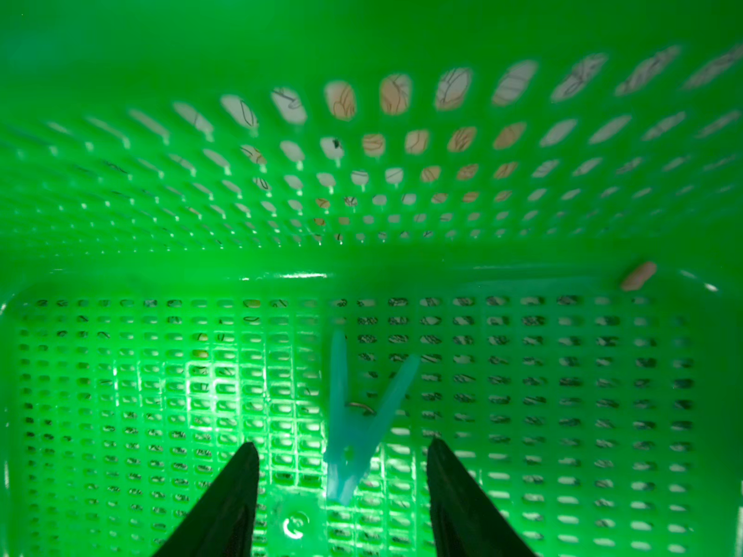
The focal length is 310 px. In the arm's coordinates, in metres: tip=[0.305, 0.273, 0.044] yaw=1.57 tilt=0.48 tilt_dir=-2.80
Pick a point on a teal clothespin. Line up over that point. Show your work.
Teal clothespin: at (356, 430)
Spot straight below the gripper: (353, 414)
Offset right in the image ≈ 0.001 m
Offset up in the image ≈ -0.007 m
Image right, in the arm's axes = (cos(yaw), sin(yaw)) = (cos(1.57), sin(1.57)) = (0.001, 1.000)
Image up, in the arm's axes = (-sin(yaw), cos(yaw)) = (-1.000, 0.001)
Move = offset right · image right + offset up · image up = 0.001 · (0.001, 1.000) + (-0.007) · (-1.000, 0.001) = (0.007, 0.001) m
New position = tip + move = (0.305, 0.273) + (0.007, 0.001) = (0.312, 0.274) m
Distance to move = √(0.007² + 0.001²) = 0.007 m
Already lined up (within 0.02 m)? 0.007 < 0.02, so yes
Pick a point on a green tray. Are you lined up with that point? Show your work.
Green tray: at (518, 149)
Spot straight below the gripper: (353, 414)
Offset right in the image ≈ 0.042 m
Offset up in the image ≈ 0.078 m
Image right, in the arm's axes = (cos(yaw), sin(yaw)) = (cos(1.57), sin(1.57)) = (0.001, 1.000)
Image up, in the arm's axes = (-sin(yaw), cos(yaw)) = (-1.000, 0.001)
Move = offset right · image right + offset up · image up = 0.042 · (0.001, 1.000) + 0.078 · (-1.000, 0.001) = (-0.078, 0.042) m
New position = tip + move = (0.305, 0.273) + (-0.078, 0.042) = (0.227, 0.315) m
Distance to move = √((-0.078)² + 0.042²) = 0.089 m
Lined up (within 0.02 m)? 0.089 ≥ 0.02, so no
